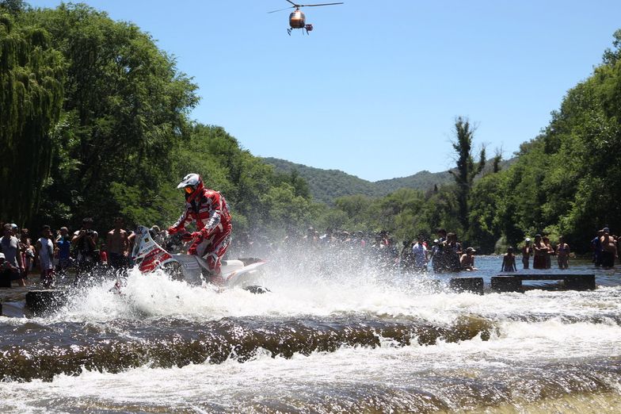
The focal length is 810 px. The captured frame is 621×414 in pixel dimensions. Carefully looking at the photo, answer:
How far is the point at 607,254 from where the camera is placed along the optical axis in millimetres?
31203

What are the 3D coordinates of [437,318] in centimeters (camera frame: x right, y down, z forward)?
(197, 172, 1248)

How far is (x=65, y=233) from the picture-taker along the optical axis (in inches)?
874

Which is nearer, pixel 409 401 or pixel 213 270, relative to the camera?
pixel 409 401

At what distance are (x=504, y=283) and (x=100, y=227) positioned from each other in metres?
29.9

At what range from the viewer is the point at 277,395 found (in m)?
7.99

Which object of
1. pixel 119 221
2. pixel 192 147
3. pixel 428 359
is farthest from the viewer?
pixel 192 147

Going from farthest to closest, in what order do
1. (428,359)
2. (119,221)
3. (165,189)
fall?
(165,189)
(119,221)
(428,359)

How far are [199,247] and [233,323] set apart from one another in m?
2.67

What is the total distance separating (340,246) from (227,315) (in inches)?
671

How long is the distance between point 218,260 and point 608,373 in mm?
6609

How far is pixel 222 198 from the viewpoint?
46.1ft

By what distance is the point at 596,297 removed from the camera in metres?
17.2

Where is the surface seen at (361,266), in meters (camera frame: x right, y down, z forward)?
(1.66, 1.94, 26.19)

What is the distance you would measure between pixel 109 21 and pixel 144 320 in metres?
38.3

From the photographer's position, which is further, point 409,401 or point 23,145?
point 23,145

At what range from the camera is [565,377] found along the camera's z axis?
354 inches

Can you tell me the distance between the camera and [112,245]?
19.2 m

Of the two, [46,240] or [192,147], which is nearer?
[46,240]

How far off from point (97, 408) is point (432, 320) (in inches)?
245

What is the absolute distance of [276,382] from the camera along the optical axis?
28.5 ft

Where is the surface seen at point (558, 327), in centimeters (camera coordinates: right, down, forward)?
(393, 191, 1280)

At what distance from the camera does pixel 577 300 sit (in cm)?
1659
